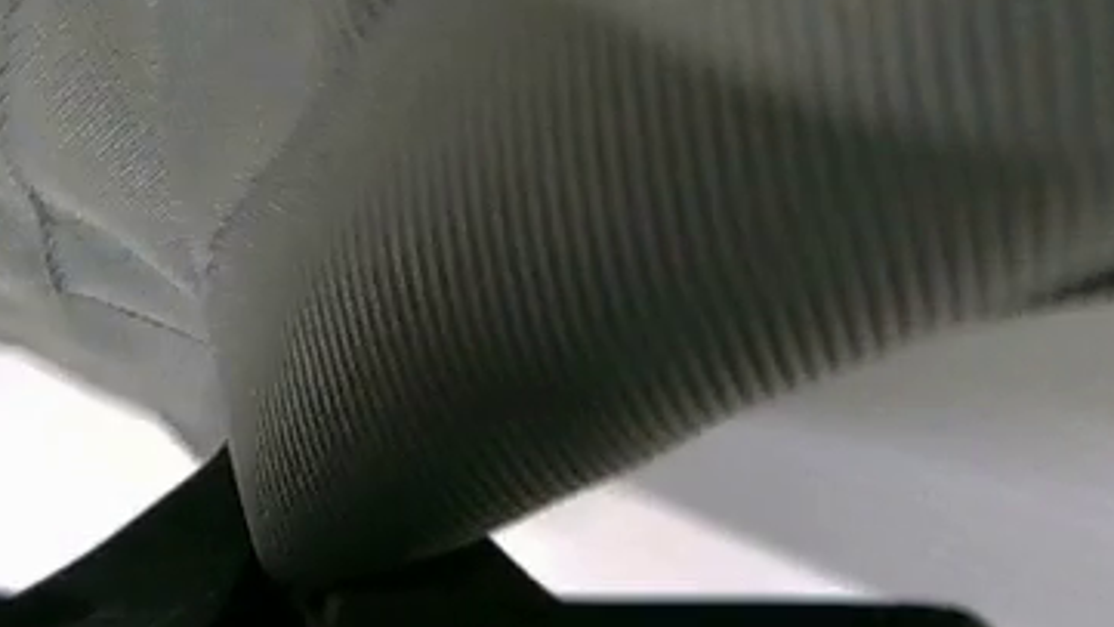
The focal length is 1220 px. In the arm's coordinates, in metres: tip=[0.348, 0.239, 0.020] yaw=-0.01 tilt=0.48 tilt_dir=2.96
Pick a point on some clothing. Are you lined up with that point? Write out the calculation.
Clothing: pixel (695, 177)
Where the gripper would land: (360, 344)
Error right in the picture: about 0.038 m
Error up in the picture: about 0.060 m
Picture right, in the arm's axes = (cos(yaw), sin(yaw)) = (cos(-0.01), sin(-0.01)) = (1.000, -0.010)
Picture up, in the arm's axes = (-sin(yaw), cos(yaw)) = (0.010, 1.000)
Move = error right * picture right + error up * picture up = 0.038 * (1.000, -0.010) + 0.060 * (0.010, 1.000) = (0.039, 0.060) m
New position = tip + move = (0.348, 0.239) + (0.039, 0.060) = (0.387, 0.299) m
Distance to move = sqrt(0.039^2 + 0.060^2) = 0.072 m
Lined up (within 0.02 m)? 0.072 >= 0.02, so no
